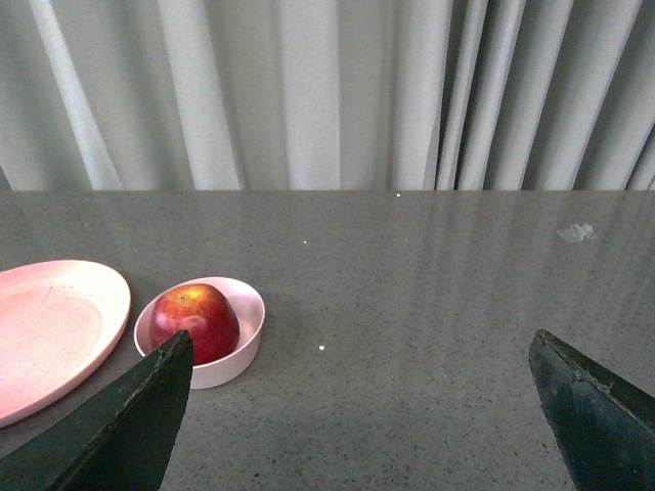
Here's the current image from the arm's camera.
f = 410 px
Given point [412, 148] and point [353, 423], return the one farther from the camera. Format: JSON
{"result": "point [412, 148]"}

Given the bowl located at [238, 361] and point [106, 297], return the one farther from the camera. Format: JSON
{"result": "point [106, 297]"}

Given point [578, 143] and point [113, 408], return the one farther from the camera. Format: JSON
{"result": "point [578, 143]"}

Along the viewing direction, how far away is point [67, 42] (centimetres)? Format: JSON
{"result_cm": 58.0}

